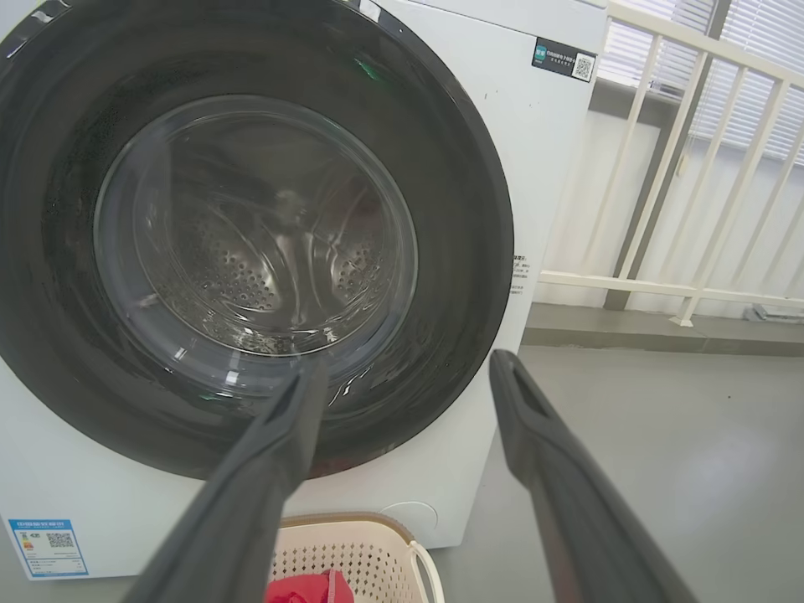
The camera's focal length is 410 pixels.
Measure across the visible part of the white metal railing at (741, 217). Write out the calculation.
Real size ≈ 92.4 cm
Endpoints: (717, 299), (786, 69)
Size in the image = √((786 − 717)² + (299 − 69)²) = 240 px
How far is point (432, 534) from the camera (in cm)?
61.6
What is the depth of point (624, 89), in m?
1.418
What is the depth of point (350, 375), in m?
0.482
